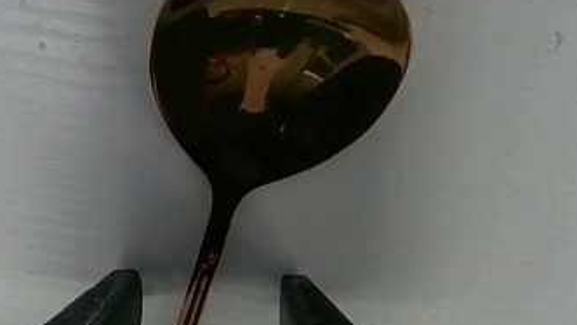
Question: What depth does the camera see the spoon at? Give it in mm.
Answer: 104 mm, roughly.

Question: For the next grasp on the spoon, shift left or shift right?
Answer: Right for the spoon.

